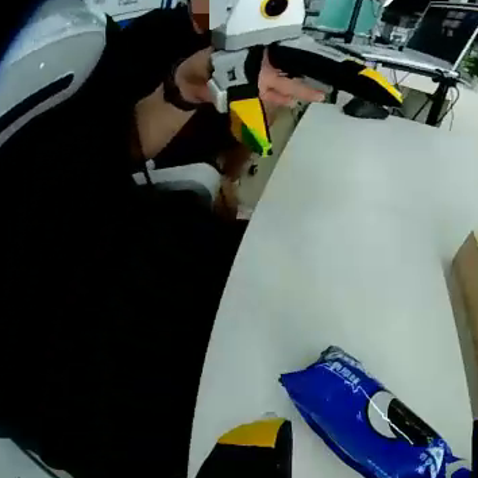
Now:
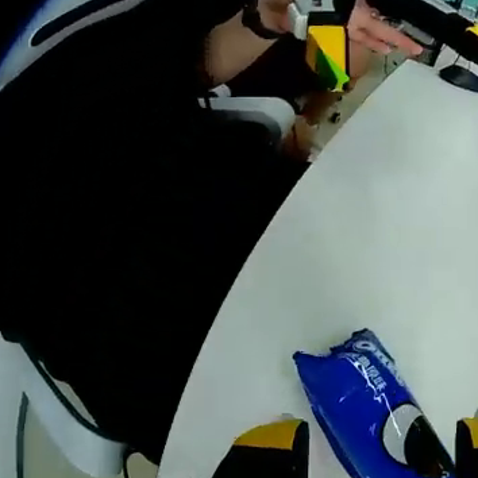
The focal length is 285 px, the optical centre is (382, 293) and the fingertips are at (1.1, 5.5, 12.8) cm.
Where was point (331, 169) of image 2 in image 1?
[268, 219]
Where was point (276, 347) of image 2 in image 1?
[261, 373]
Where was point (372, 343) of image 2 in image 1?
[339, 353]
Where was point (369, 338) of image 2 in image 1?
[335, 350]
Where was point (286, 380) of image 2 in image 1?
[278, 397]
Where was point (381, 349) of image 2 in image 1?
[347, 355]
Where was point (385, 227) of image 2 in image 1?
[325, 258]
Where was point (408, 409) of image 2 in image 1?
[382, 394]
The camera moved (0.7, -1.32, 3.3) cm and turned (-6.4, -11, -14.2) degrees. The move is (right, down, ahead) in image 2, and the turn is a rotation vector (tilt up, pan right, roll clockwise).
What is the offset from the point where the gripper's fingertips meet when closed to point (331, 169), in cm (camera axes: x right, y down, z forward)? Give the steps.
Same point in image 1: (268, 219)
Lens distortion: too large to triangulate
Estimated depth ≈ 22.8 cm
Right of the camera ≈ -4.4 cm
Down from the camera ≈ -10.7 cm
Offset = (right, down, depth) − fingertips = (-4.4, -10.7, 22.8) − (1.1, 5.5, 12.8) = (-5.5, -16.2, 10.0) cm
Between the fingers? no
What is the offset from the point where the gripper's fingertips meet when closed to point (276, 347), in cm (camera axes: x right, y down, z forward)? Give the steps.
Same point in image 1: (261, 373)
Lens distortion: too large to triangulate
Estimated depth ≈ 15.5 cm
Right of the camera ≈ -6.1 cm
Down from the camera ≈ 3.2 cm
Offset = (right, down, depth) − fingertips = (-6.1, 3.2, 15.5) − (1.1, 5.5, 12.8) = (-7.2, -2.3, 2.7) cm
Between the fingers? no
